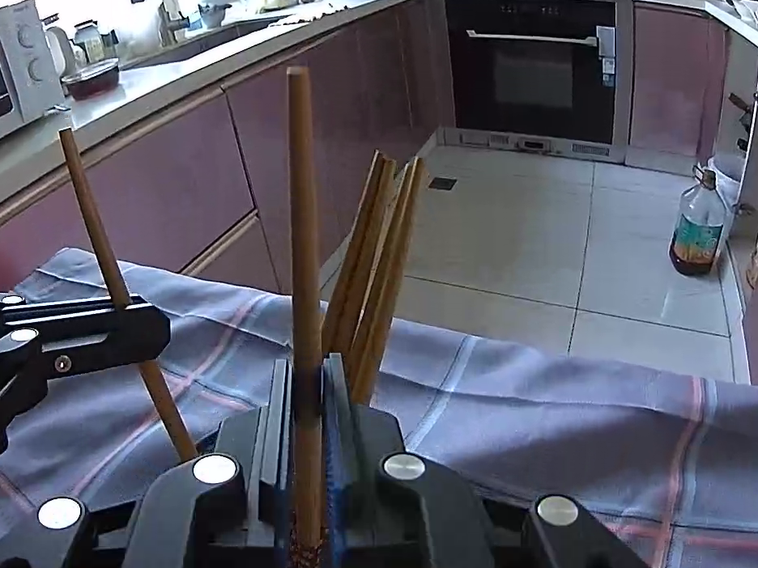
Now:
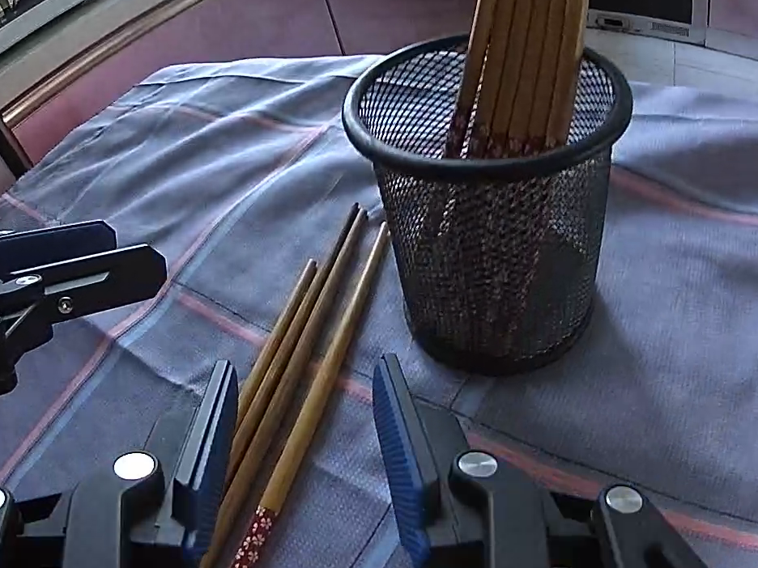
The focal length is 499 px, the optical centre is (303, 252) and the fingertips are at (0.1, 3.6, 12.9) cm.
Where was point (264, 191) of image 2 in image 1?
[132, 450]
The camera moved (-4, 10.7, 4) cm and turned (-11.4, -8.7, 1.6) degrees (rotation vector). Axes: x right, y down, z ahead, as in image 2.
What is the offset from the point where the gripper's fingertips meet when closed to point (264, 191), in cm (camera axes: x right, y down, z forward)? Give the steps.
Match in image 1: (132, 450)
Lens distortion: too large to triangulate
Estimated depth ~ 29.2 cm
Right of the camera = (x - centre x) * depth / focal length = (264 - 303) * 29.2 / 499 = -2.3 cm
Down from the camera = (y - centre y) * depth / focal length = (191 - 252) * 29.2 / 499 = -3.6 cm
From the fingertips = (right, down, depth) - fingertips = (-2.3, -3.6, 29.2) - (0.1, 3.6, 12.9) = (-2.4, -7.2, 16.3) cm
Would the fingertips close on that exact spot? no
